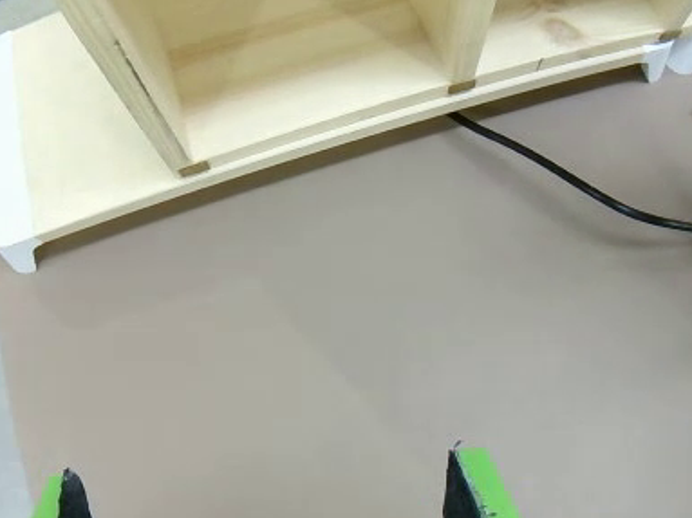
Does the point at [94, 47] appear deeper in the image than the point at [566, 139]?
a) Yes
b) No
b) No
Less than 200mm between the lens and the point at [515, 134]?
a) No
b) Yes
a) No
Tell me the distance from the camera to the point at [633, 244].
a) 470mm
b) 1565mm
c) 1048mm
d) 702mm
a) 470mm
What is the Euclidean distance between the point at [633, 244] and the point at [566, 139]?
a) 200mm
b) 97mm
b) 97mm
In the actual world, the point at [123, 405] is how far from the point at [94, 47]?
a) 267mm
b) 132mm
a) 267mm
